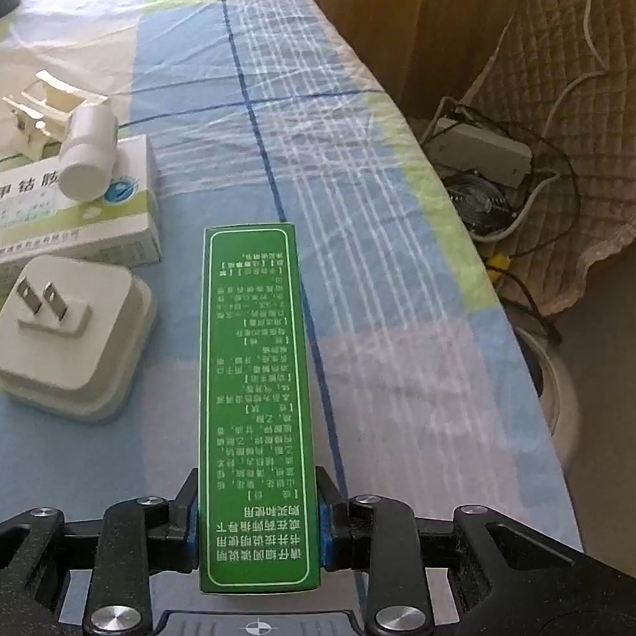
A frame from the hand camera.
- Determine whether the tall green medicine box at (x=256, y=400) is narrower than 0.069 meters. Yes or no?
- yes
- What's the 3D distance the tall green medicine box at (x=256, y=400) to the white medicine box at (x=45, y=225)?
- 15.5 centimeters
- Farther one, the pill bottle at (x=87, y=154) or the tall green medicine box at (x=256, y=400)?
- the pill bottle
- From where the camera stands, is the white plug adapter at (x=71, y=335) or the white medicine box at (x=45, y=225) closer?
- the white plug adapter
